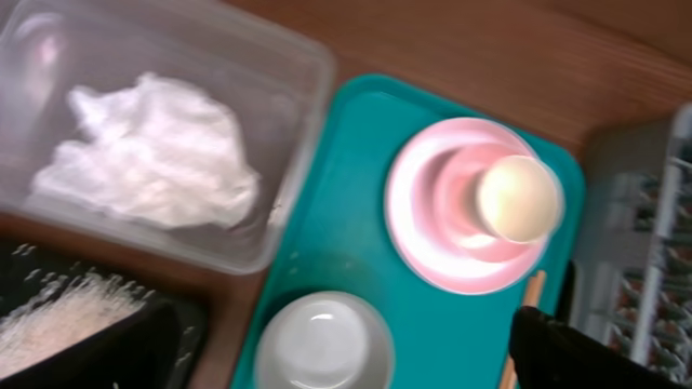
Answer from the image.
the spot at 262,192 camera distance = 355 mm
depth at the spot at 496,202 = 301 mm
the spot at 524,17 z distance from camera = 426 mm
